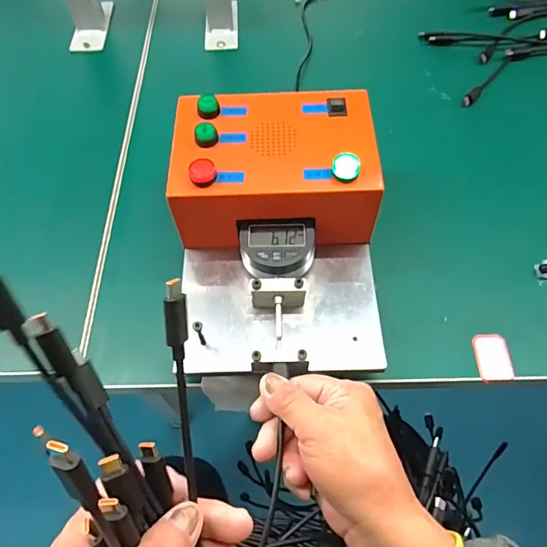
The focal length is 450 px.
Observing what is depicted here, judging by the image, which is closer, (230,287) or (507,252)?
(230,287)

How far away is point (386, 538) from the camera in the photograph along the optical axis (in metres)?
0.23

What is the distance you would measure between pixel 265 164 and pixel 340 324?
12.8 cm

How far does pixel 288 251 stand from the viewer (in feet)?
1.07

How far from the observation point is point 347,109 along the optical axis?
1.146 ft

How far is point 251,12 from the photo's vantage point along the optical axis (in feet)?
1.92

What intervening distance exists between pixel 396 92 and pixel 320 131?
8.04 inches

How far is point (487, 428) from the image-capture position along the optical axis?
100.5 centimetres

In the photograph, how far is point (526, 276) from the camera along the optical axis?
37.9 cm

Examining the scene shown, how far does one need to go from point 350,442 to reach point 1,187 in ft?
3.54

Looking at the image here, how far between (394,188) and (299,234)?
16.3cm

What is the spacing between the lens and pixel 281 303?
32.5 cm

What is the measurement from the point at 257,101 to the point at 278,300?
0.16 meters

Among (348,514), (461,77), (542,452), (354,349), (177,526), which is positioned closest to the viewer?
(177,526)

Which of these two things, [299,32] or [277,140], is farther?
[299,32]

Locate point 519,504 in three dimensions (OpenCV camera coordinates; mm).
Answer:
(540, 506, 994)

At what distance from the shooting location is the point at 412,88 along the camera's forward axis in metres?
0.50

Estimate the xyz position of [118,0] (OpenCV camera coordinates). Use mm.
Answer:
(-277, -489, 812)

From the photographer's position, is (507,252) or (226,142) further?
(507,252)

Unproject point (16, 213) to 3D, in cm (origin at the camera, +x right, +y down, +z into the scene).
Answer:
(-63.5, -14.9, 112.0)

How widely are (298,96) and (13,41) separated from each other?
2.535 feet

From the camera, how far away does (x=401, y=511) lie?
23.6 centimetres

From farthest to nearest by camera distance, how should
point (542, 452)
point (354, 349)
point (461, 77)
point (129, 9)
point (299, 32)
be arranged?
point (542, 452) → point (129, 9) → point (299, 32) → point (461, 77) → point (354, 349)
